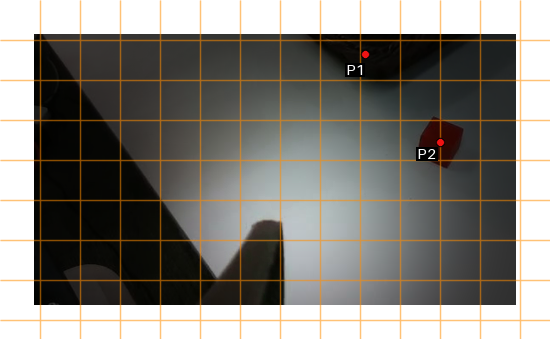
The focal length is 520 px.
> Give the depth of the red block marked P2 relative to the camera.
44.6 cm
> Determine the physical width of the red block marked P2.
3.4 cm
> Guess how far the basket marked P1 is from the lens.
48.2 cm
